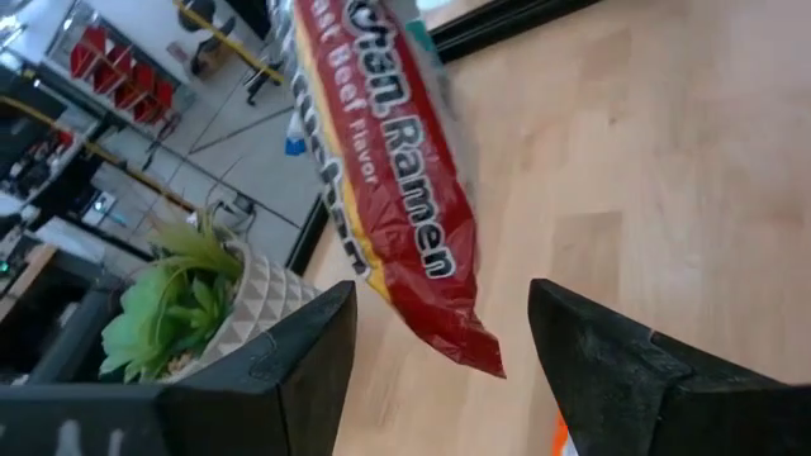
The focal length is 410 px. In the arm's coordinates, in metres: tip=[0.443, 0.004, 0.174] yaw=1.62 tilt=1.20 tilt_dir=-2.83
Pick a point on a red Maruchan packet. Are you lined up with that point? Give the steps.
Red Maruchan packet: pixel (375, 134)
Where the gripper would land, going straight down: (446, 303)
Gap right in the image ≈ 0.002 m
Gap up in the image ≈ 0.030 m
Image right, in the arm's axes = (cos(yaw), sin(yaw)) = (cos(1.62), sin(1.62)) = (-0.049, 0.999)
Image up, in the arm's axes = (-sin(yaw), cos(yaw)) = (-0.999, -0.049)
Move = gap right · image right + gap up · image up = 0.002 · (-0.049, 0.999) + 0.030 · (-0.999, -0.049) = (-0.030, 0.001) m
New position = tip + move = (0.443, 0.004) + (-0.030, 0.001) = (0.413, 0.005) m
Length of the move = √((-0.030)² + 0.001²) = 0.030 m
Lined up (within 0.02 m)? 0.030 ≥ 0.02, so no
